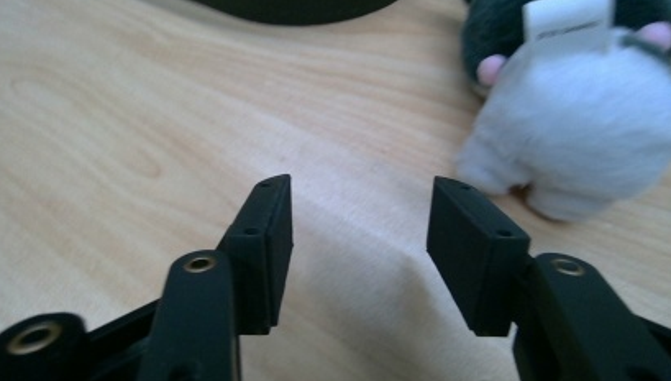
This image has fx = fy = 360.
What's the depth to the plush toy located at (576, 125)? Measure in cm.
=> It's 9.1 cm away.
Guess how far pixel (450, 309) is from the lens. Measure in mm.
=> 111 mm.
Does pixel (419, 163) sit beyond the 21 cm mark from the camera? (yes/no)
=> no
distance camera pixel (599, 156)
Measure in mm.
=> Approximately 93 mm.
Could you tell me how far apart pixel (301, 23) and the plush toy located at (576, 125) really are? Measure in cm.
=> It's about 14.2 cm.
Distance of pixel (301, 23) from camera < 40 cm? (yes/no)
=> yes
